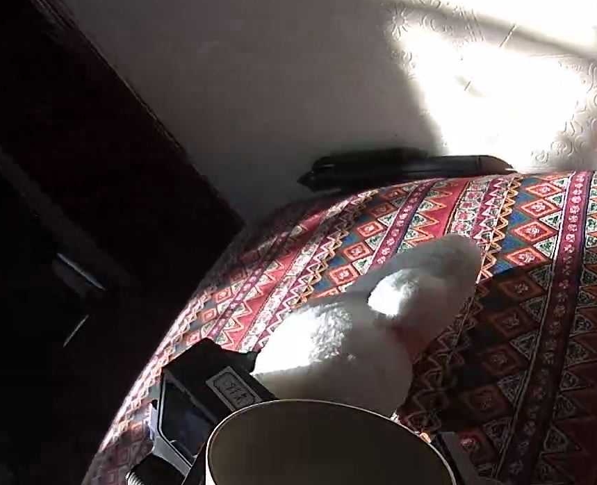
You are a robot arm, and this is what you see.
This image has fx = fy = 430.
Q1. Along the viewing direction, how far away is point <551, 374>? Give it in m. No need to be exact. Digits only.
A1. 0.27

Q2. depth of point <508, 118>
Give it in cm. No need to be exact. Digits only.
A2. 53

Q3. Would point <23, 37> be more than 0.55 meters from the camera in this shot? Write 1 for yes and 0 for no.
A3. 1

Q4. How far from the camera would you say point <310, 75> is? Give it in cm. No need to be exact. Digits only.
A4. 65

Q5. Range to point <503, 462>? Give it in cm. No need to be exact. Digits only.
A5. 25

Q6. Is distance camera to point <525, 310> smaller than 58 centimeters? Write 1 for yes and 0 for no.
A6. 1

